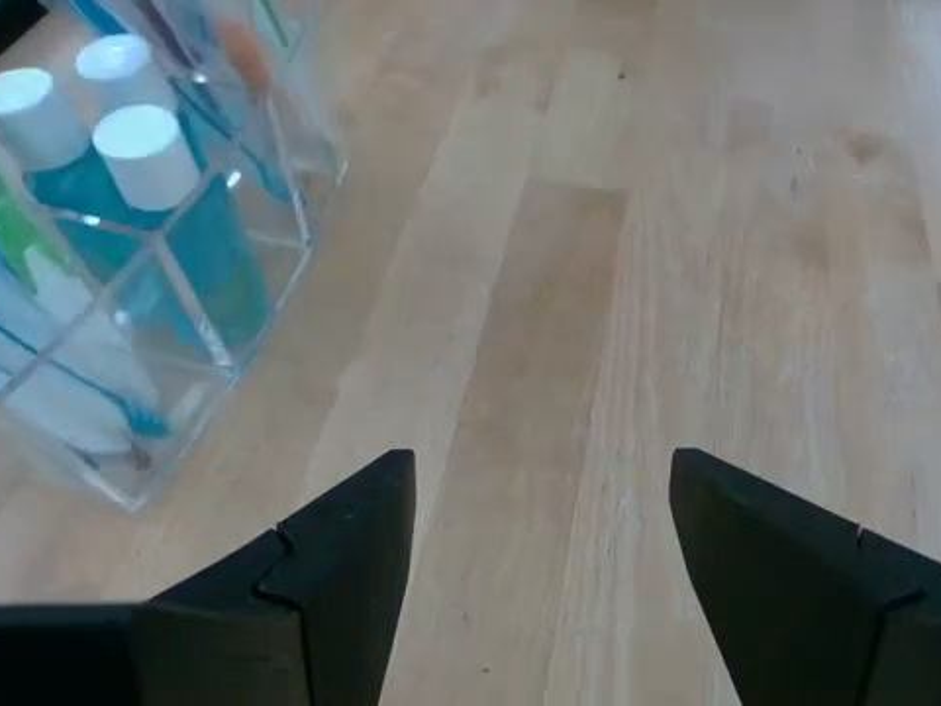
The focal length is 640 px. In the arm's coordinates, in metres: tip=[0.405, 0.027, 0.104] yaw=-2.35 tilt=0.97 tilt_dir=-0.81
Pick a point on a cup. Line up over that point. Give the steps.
Cup: pixel (83, 295)
Where the gripper would land: (501, 620)
Offset right in the image ≈ -0.121 m
Offset up in the image ≈ 0.069 m
Image right, in the arm's axes = (cos(yaw), sin(yaw)) = (cos(-2.35), sin(-2.35)) = (-0.703, -0.711)
Image up, in the arm's axes = (-sin(yaw), cos(yaw)) = (0.711, -0.703)
Move = offset right × image right + offset up × image up = -0.121 × (-0.703, -0.711) + 0.069 × (0.711, -0.703) = (0.134, 0.038) m
Goal = tip + move = (0.405, 0.027) + (0.134, 0.038) = (0.539, 0.065) m
Length of the move = √(0.134² + 0.038²) = 0.139 m
Lined up already (within 0.02 m)? 0.139 ≥ 0.02, so no
